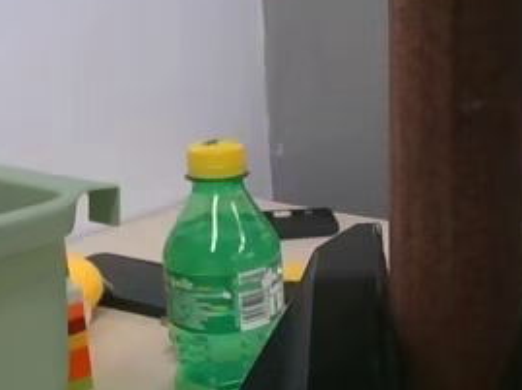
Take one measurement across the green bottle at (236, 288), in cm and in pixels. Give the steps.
True size: about 5.7 cm
Edge pixels: (168, 295), (282, 285)
Size in pixels = sqrt((282 - 168)^2 + (295 - 285)^2) = 114 px
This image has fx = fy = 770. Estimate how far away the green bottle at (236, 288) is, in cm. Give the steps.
Depth = focal length * true size / size in pixels = 770 * 5.7 / 114 = 38.5 cm
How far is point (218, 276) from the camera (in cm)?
37.6
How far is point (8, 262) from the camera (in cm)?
30.4
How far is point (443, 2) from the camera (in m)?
0.06
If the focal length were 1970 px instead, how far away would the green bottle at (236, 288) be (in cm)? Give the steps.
Depth = focal length * true size / size in pixels = 1970 * 5.7 / 114 = 98.5 cm
